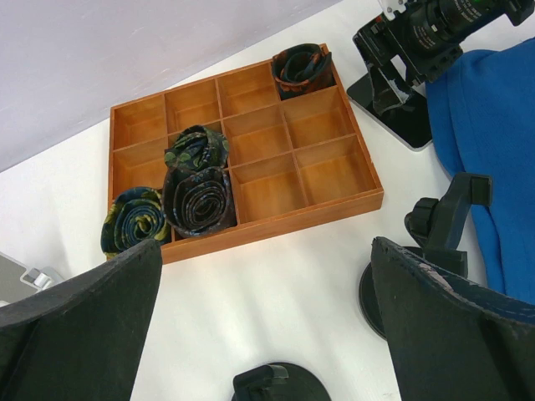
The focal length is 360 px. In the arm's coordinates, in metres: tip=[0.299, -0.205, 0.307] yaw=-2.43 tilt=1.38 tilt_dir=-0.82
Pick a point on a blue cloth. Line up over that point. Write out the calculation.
Blue cloth: at (523, 100)
Going straight down, the gripper lands at: (318, 340)
Error right in the picture ≈ 0.272 m
Error up in the picture ≈ 0.258 m
Picture right, in the arm's axes = (cos(yaw), sin(yaw)) = (cos(-2.43), sin(-2.43)) = (-0.757, -0.653)
Picture up, in the arm's axes = (-sin(yaw), cos(yaw)) = (0.653, -0.757)
Move = error right × picture right + error up × picture up = 0.272 × (-0.757, -0.653) + 0.258 × (0.653, -0.757) = (-0.037, -0.373) m
Target = tip + move = (0.299, -0.205) + (-0.037, -0.373) = (0.262, -0.578) m
Length of the move = √((-0.037)² + (-0.373)²) = 0.375 m
Lined up already (within 0.02 m)? 0.375 ≥ 0.02, so no
